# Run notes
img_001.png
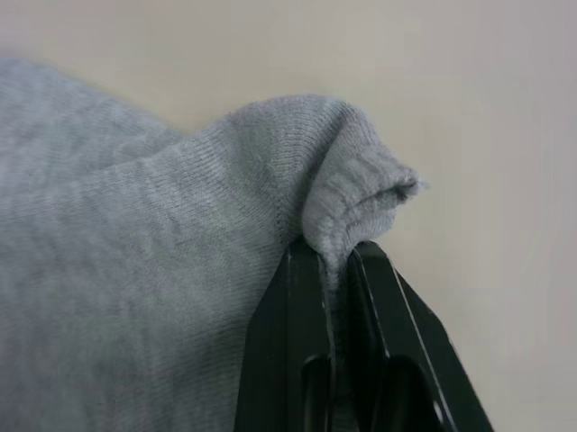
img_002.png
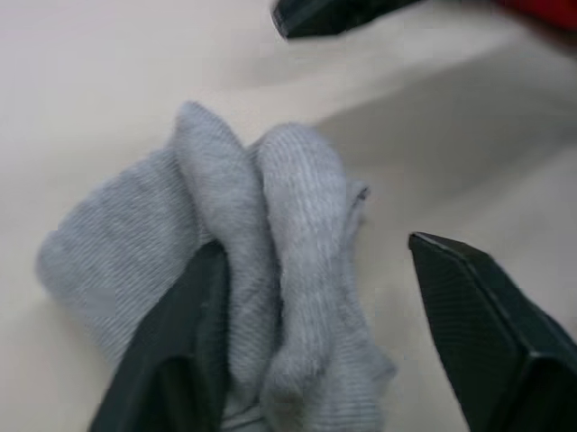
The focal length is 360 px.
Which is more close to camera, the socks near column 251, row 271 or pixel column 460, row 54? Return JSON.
{"result": "socks near column 251, row 271"}
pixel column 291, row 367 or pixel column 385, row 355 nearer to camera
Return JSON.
{"result": "pixel column 291, row 367"}
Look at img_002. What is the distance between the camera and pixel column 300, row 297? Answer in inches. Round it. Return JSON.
{"result_in": 3}
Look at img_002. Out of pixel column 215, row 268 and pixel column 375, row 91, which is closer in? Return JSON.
{"result": "pixel column 215, row 268"}
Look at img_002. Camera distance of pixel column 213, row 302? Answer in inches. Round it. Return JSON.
{"result_in": 3}
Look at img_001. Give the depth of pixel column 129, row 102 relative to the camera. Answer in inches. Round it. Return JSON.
{"result_in": 4}
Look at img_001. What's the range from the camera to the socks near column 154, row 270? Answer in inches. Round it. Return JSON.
{"result_in": 3}
